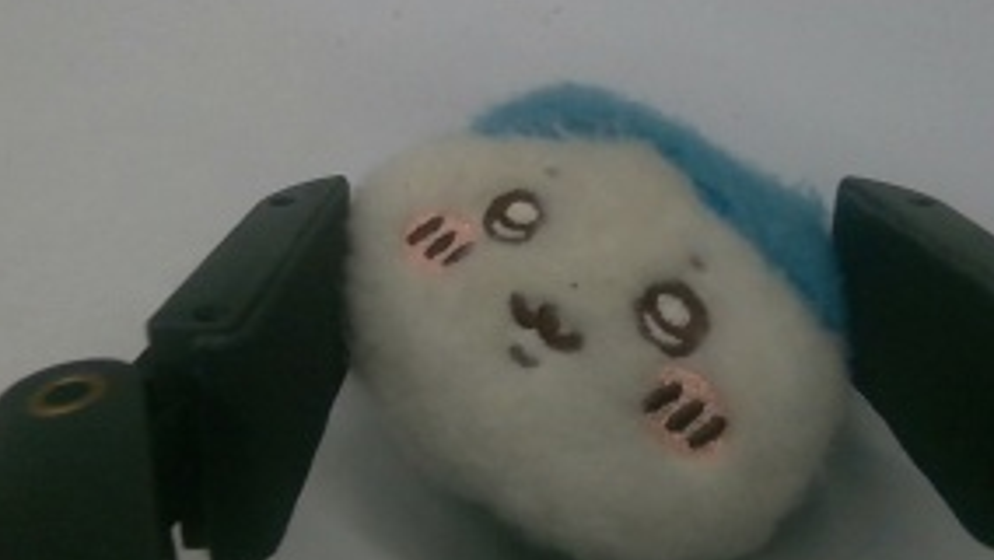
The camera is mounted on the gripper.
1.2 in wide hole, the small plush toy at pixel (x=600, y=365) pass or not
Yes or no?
no
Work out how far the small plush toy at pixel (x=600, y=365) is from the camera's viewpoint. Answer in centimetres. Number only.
7.4
